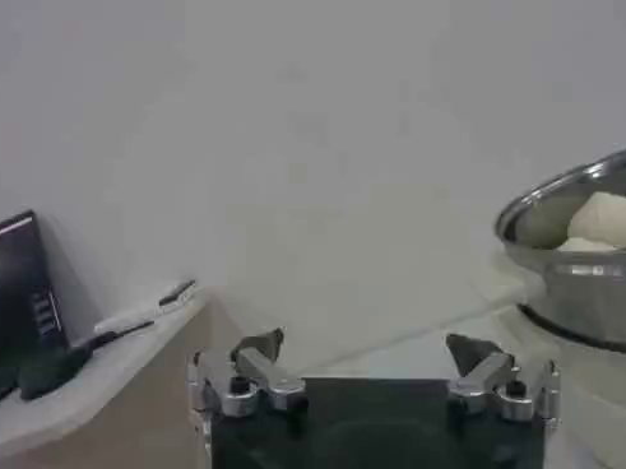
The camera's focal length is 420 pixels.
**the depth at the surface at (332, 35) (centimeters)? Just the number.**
63.2

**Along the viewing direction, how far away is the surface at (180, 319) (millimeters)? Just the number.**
659

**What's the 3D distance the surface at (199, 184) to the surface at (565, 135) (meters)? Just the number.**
0.590

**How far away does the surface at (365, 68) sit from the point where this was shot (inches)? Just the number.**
25.0

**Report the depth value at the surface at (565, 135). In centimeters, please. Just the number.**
59.9

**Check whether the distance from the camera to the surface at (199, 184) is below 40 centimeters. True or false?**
false

